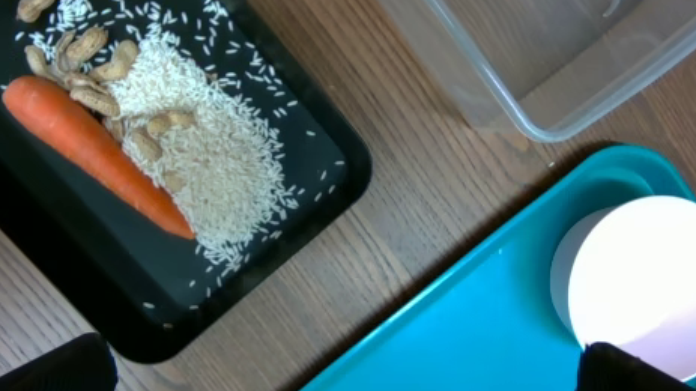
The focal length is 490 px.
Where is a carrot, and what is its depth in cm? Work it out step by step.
Pixel: (53, 118)
Opposite edges: (12, 83), (188, 224)
Span in pixels = √((188 - 12)² + (224 - 83)²) = 226 px
Real span ≈ 12.7 cm
Depth = focal length · real span / span in pixels = 490 · 12.7 / 226 = 27.5 cm
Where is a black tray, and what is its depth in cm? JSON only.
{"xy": [63, 218], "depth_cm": 30.6}
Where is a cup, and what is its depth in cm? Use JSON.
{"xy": [648, 271], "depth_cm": 33.2}
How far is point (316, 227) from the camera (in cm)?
31.4
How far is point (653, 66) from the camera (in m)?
0.24
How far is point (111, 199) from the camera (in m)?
0.31
